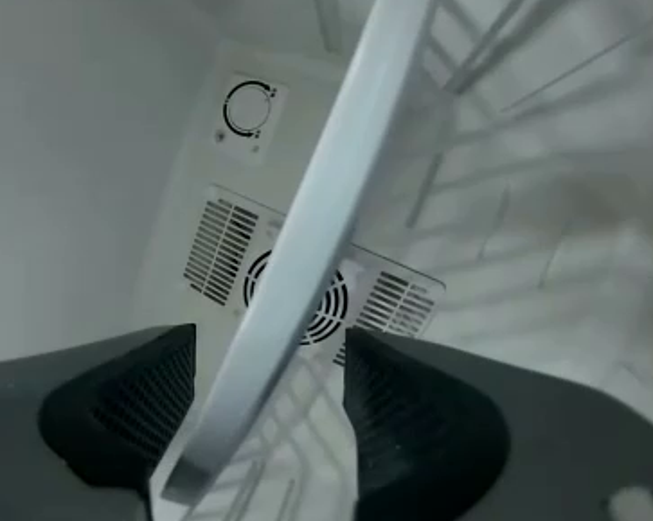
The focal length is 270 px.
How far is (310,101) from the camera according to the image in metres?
0.176

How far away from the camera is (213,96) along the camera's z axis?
0.179 meters

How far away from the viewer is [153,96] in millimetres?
136

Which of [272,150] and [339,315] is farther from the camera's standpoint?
[339,315]

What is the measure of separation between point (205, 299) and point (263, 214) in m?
0.093

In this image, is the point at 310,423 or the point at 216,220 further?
the point at 310,423

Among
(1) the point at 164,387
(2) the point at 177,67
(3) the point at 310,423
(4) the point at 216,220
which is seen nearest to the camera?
(1) the point at 164,387

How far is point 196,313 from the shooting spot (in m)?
0.229

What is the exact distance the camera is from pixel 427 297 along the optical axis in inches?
8.17

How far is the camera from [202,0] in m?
0.108

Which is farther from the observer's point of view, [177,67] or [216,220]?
[216,220]

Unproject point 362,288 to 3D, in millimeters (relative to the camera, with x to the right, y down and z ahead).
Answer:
(27, 21, 210)

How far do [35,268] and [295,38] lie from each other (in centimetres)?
22.6

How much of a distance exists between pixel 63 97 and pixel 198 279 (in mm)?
172

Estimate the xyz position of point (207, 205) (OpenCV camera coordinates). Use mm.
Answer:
(-96, -43, 204)

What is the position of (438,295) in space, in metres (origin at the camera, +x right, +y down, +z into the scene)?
(0.084, 0.028, 0.207)

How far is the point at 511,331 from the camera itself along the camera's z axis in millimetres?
206

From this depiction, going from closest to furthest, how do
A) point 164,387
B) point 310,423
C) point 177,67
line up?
1. point 164,387
2. point 177,67
3. point 310,423

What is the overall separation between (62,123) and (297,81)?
16.0cm

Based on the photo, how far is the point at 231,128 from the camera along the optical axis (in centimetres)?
18.6

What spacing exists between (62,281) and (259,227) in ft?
0.489

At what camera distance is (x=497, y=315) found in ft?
0.672

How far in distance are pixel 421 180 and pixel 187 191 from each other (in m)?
0.186
